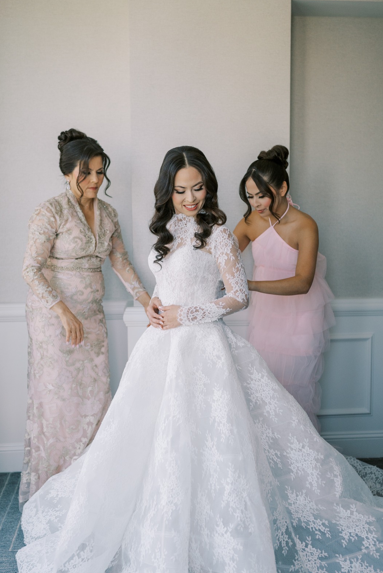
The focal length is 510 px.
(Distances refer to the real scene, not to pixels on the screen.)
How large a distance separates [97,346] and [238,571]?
147 cm

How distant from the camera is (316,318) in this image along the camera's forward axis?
9.30ft

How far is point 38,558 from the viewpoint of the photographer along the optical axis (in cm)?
206

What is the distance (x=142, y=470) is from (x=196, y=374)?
0.43m

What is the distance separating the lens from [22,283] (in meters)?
3.25

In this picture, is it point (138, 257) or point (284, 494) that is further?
point (138, 257)

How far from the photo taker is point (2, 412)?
3.27 m

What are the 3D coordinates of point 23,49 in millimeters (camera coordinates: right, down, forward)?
(-1018, -1445, 3108)

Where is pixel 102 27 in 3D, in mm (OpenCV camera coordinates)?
(-542, -1582, 3122)

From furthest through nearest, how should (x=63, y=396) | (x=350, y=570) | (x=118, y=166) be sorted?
(x=118, y=166), (x=63, y=396), (x=350, y=570)

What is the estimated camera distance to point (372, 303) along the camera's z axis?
3385mm

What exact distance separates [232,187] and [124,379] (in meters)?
1.47

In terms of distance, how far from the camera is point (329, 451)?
6.77 feet

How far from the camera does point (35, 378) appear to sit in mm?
2732

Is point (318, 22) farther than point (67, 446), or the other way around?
point (318, 22)

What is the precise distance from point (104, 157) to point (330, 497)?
6.32ft

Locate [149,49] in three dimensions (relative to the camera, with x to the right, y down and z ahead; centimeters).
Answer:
(-24, -134, 290)

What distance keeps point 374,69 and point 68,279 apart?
93.1 inches

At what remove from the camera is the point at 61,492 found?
227 cm

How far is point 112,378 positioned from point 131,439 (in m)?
1.33

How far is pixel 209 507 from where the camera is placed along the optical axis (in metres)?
1.80

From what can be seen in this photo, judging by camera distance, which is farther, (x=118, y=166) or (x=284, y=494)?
(x=118, y=166)

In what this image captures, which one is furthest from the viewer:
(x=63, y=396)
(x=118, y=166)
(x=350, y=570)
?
(x=118, y=166)
